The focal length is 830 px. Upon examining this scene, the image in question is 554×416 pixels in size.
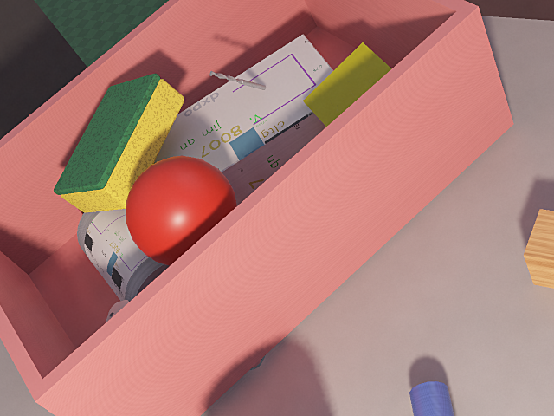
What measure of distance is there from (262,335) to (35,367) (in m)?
0.157

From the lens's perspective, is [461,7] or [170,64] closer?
[461,7]

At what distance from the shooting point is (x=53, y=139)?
711 mm

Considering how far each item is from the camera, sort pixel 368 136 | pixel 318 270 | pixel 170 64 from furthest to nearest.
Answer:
pixel 170 64, pixel 318 270, pixel 368 136

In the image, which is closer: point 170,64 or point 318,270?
point 318,270

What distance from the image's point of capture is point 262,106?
0.665 meters

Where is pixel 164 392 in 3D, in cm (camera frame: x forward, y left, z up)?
(56.4, 7.6, -12.4)

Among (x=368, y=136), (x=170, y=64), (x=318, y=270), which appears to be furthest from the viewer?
(x=170, y=64)

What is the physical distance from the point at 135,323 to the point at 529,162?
1.016ft

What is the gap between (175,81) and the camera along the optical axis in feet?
2.460

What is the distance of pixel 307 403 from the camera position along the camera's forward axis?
0.569 m

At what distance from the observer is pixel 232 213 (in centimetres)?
53.2

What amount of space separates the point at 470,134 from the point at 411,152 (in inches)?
2.27

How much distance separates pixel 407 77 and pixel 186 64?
0.264 metres

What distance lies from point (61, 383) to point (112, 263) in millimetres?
141

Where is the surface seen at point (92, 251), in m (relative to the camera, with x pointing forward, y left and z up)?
(0.662, 0.146, -0.035)

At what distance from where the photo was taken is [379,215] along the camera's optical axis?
1.971 ft

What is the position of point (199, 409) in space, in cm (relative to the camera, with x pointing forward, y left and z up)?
(59.3, 5.5, -14.3)

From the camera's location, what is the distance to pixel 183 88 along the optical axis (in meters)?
0.758

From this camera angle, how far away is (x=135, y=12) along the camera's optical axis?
104.79 inches

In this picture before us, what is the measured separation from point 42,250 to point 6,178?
0.278ft

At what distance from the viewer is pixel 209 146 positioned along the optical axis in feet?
2.171

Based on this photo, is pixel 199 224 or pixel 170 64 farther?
pixel 170 64
